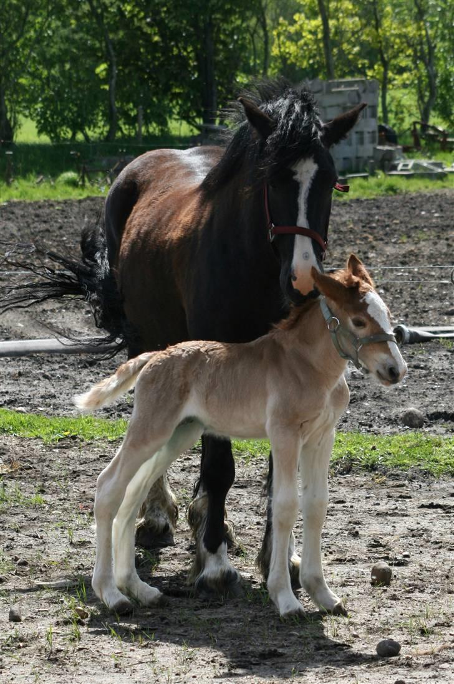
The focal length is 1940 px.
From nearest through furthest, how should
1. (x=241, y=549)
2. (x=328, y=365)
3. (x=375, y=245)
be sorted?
(x=328, y=365)
(x=241, y=549)
(x=375, y=245)

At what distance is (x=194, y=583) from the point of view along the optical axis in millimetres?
9672

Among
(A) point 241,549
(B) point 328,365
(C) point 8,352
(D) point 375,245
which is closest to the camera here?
(B) point 328,365

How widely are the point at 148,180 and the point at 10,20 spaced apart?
5476cm

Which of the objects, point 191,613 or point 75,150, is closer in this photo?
point 191,613

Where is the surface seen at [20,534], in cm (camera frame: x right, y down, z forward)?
(-116, 108, 1091)

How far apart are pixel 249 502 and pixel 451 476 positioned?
1520 millimetres

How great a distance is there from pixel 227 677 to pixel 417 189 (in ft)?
126

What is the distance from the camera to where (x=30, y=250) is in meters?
14.0

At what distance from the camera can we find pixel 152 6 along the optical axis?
67250mm

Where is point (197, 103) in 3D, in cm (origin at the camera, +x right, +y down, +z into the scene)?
(-104, -841, 6831)

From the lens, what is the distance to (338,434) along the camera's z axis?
14.2 meters

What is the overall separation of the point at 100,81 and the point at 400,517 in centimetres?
6018

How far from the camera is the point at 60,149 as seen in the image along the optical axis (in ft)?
200

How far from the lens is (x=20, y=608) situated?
29.0 feet

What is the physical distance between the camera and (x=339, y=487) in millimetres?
12531

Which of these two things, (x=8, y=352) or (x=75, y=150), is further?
(x=75, y=150)

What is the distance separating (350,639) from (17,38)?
6016cm

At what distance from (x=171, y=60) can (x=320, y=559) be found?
61.1 m

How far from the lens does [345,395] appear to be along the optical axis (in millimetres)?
8648

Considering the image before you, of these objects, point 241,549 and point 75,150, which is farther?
point 75,150

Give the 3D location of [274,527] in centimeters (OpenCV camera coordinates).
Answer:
(21, 80, 837)

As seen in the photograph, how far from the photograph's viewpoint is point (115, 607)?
8711mm
